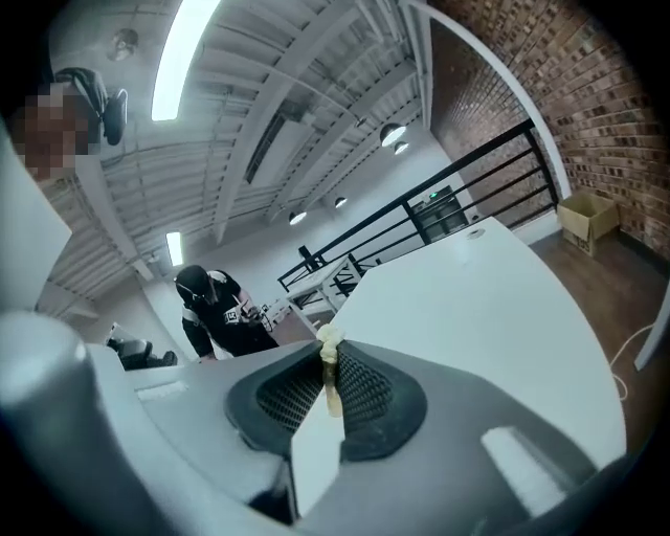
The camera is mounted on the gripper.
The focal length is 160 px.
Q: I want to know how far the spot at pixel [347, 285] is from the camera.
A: roughly 2.67 m
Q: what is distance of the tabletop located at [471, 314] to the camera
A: roughly 0.21 m
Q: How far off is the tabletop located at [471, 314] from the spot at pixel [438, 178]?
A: roughly 1.35 m
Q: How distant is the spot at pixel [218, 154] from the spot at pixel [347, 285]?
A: roughly 2.77 m
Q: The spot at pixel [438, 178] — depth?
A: roughly 1.10 m
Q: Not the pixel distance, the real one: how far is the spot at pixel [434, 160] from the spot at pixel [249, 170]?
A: roughly 4.82 m
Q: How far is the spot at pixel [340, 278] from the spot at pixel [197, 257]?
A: roughly 3.41 m
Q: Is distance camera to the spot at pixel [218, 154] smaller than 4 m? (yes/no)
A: yes
